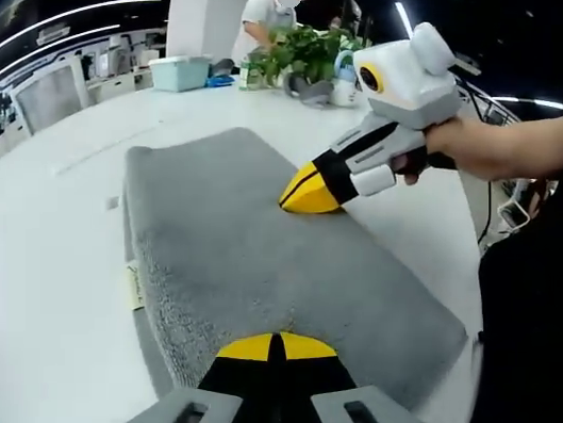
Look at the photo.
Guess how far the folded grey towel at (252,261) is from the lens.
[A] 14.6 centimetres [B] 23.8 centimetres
A
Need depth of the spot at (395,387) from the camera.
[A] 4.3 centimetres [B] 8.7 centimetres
B
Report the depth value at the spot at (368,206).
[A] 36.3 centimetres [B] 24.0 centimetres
B
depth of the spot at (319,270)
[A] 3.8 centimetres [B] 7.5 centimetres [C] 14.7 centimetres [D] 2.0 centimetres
C
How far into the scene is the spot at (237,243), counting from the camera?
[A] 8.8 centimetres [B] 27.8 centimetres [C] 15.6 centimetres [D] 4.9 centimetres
C
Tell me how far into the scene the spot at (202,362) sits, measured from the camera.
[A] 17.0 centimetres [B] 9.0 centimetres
B
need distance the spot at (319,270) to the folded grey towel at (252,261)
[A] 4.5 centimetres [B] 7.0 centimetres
A
